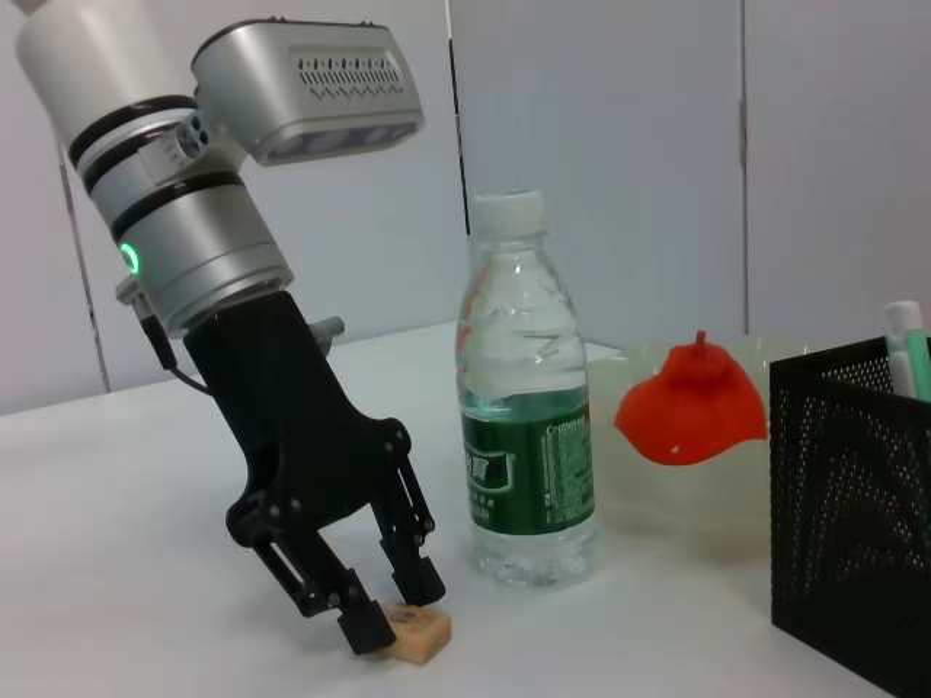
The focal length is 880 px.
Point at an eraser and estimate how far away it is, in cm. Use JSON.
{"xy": [416, 636], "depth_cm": 35.5}
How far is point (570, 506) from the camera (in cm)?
39.8
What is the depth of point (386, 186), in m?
0.974
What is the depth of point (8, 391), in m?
0.823
